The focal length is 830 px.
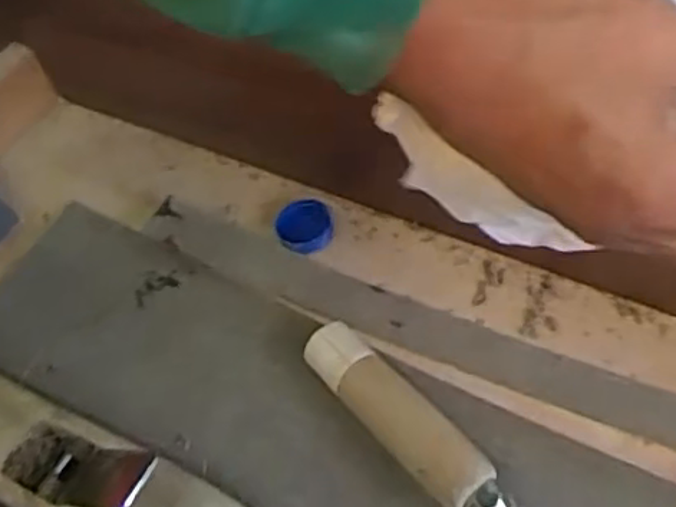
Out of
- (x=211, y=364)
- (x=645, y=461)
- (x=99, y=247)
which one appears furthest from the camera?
(x=99, y=247)

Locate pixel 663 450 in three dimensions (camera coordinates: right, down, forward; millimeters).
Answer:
(146, 87, 373)

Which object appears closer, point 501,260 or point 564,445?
point 564,445

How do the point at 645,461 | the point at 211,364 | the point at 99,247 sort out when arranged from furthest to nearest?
the point at 99,247 → the point at 211,364 → the point at 645,461

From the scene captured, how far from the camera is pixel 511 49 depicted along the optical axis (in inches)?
9.64

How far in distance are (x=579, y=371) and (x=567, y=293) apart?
43 mm

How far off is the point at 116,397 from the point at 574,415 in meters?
0.22

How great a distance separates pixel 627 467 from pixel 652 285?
0.10 meters

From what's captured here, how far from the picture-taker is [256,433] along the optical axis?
0.40 m

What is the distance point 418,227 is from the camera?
0.46 m

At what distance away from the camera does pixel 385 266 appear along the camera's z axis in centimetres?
45.1

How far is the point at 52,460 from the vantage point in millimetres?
389

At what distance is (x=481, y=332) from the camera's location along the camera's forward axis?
0.42m

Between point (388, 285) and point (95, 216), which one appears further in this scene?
point (95, 216)

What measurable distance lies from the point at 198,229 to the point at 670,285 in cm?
25.2

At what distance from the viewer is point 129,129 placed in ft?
1.75

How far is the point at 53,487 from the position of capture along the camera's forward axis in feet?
1.22

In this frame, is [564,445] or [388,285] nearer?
[564,445]

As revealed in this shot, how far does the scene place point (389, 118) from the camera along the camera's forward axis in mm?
367

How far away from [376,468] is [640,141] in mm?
203

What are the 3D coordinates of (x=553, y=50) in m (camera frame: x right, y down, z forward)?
(0.065, -0.061, 0.239)

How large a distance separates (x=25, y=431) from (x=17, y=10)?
265 millimetres

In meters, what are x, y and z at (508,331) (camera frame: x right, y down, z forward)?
(0.086, 0.038, 0.416)
